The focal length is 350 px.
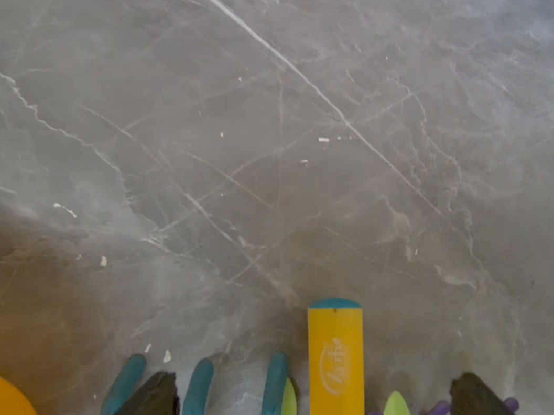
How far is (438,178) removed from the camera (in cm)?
20.7

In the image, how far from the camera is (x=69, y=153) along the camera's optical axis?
191 millimetres

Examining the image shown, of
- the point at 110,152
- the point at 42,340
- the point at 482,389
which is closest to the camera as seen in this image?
the point at 482,389

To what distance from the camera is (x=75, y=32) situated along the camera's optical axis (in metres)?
0.21

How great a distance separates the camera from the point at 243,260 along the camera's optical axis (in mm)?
187

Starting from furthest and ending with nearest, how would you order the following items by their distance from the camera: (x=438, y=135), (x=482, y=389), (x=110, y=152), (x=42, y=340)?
(x=438, y=135) → (x=110, y=152) → (x=42, y=340) → (x=482, y=389)

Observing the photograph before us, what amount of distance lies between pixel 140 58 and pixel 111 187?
0.07 m

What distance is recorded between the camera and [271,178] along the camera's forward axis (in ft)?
0.65

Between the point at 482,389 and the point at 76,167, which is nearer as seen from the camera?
the point at 482,389

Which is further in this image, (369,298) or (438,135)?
(438,135)

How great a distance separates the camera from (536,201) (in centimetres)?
20.9

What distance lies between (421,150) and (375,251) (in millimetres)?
67

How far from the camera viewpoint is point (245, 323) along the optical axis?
0.18 meters

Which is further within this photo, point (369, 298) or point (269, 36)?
point (269, 36)

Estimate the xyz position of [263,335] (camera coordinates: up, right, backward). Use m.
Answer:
(-0.059, -0.005, -0.180)

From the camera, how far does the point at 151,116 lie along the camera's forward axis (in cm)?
19.9

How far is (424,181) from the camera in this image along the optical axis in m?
0.20

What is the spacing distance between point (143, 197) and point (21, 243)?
0.06 metres

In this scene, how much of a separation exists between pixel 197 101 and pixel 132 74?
38 mm

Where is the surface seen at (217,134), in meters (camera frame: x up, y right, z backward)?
(0.039, -0.032, -0.200)

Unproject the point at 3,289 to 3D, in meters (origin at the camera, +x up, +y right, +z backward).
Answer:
(-0.034, -0.123, -0.174)

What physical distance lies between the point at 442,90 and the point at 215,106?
146 millimetres

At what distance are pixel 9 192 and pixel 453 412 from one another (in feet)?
0.68
